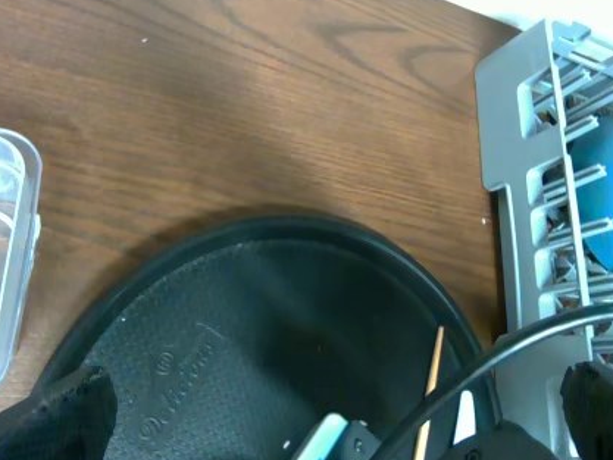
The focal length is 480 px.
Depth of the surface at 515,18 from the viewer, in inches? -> ~22.5 in.
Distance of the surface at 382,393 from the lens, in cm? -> ~38.9 cm.
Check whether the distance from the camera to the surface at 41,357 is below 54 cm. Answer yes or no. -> Yes.
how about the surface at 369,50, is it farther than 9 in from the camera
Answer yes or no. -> Yes.
